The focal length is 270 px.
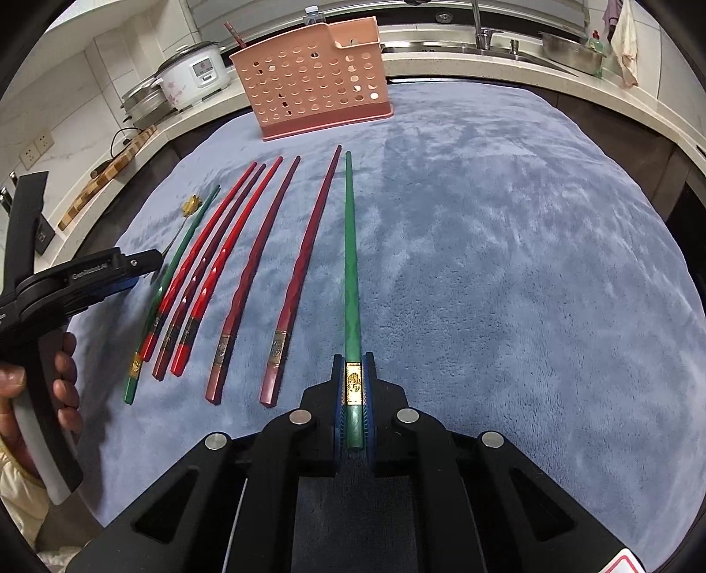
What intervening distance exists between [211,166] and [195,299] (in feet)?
0.83

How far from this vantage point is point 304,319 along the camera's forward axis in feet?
0.48

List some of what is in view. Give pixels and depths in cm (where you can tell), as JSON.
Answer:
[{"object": "blue-grey cloth", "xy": [507, 264], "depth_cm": 13.4}, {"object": "rice cooker", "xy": [194, 75]}, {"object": "pink perforated utensil holder", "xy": [313, 88], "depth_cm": 25.8}, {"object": "green chopstick", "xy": [351, 264], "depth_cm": 15.5}, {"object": "metal bowl", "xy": [569, 48]}]

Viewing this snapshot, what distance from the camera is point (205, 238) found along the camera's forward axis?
211 millimetres

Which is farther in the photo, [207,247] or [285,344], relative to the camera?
[207,247]

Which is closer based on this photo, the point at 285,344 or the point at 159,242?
the point at 285,344

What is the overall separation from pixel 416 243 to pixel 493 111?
0.27 meters

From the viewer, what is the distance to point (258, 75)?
0.24m

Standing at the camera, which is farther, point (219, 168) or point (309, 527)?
point (219, 168)

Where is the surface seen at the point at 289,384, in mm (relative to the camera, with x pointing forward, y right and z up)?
(127, -32, -43)

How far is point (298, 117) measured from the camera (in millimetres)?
294

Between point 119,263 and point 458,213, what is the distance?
24.0 centimetres

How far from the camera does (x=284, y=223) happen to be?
0.19 metres

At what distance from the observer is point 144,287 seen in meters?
0.20

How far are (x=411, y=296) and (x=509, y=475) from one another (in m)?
0.10

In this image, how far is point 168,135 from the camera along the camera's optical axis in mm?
534

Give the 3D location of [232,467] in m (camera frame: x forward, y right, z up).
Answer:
(0.057, -0.032, -0.045)

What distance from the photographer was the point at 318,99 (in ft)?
0.89
